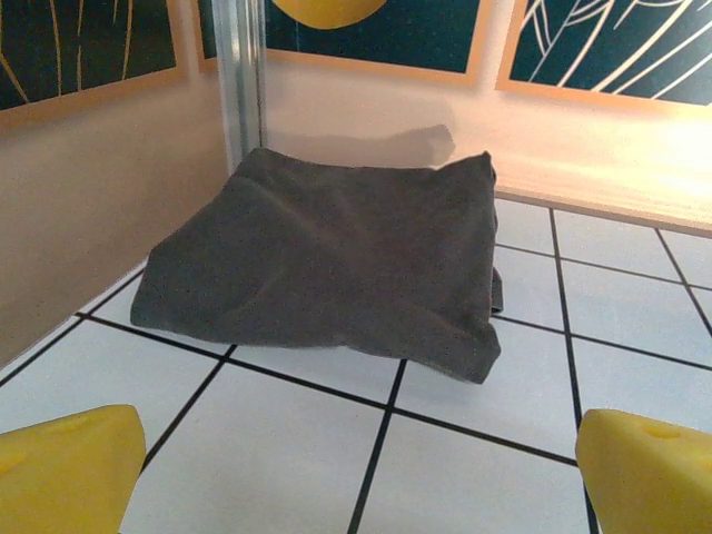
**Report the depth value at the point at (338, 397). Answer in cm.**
about 23.9 centimeters

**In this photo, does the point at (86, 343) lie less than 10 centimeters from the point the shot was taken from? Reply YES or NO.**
NO

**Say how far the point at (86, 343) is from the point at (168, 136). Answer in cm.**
about 22.3 centimeters

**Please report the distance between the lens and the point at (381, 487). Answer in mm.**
about 199 millimeters

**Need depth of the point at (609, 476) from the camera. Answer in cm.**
about 8.4 centimeters

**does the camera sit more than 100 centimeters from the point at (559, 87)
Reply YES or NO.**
NO

